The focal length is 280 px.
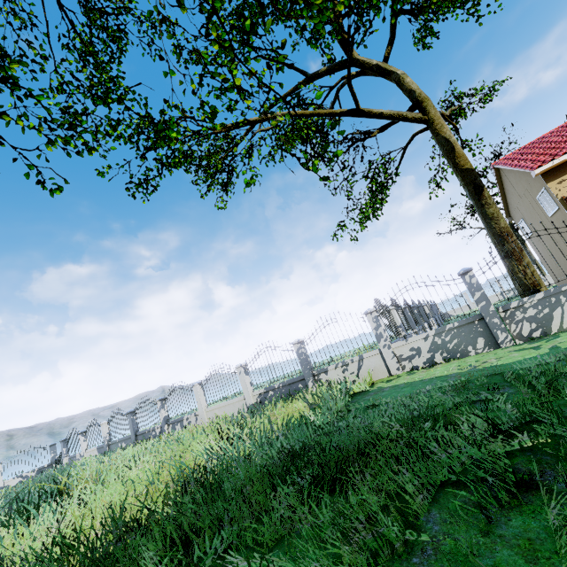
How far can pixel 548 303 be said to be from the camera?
296 inches

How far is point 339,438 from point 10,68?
1173cm

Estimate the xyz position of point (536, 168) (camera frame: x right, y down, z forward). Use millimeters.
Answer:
(13508, -6127, 15141)

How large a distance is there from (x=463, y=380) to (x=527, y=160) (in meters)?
18.3

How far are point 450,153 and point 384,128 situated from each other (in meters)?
5.36

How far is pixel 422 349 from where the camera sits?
29.7 ft

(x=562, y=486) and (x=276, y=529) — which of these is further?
(x=276, y=529)

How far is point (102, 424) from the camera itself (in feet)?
61.9

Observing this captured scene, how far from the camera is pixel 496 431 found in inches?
124

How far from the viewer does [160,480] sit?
554 centimetres

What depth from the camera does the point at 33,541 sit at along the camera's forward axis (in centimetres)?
475

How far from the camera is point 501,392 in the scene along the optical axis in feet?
13.0

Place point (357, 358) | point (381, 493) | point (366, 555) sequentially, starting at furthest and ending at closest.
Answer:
point (357, 358) → point (381, 493) → point (366, 555)

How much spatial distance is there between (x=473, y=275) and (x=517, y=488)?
744 centimetres

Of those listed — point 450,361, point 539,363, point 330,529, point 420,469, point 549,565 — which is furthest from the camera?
point 450,361

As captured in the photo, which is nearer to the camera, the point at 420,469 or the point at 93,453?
the point at 420,469

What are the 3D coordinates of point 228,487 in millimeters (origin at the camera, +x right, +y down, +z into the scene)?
(-686, 2530, 3512)

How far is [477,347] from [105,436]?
21.8 metres

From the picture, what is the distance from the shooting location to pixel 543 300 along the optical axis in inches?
298

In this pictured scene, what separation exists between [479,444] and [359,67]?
2260 centimetres

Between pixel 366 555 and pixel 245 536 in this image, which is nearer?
pixel 366 555

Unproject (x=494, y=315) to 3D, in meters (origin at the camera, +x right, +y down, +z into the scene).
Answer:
(5.97, 0.91, 8.02)

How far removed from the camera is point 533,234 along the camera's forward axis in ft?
69.6
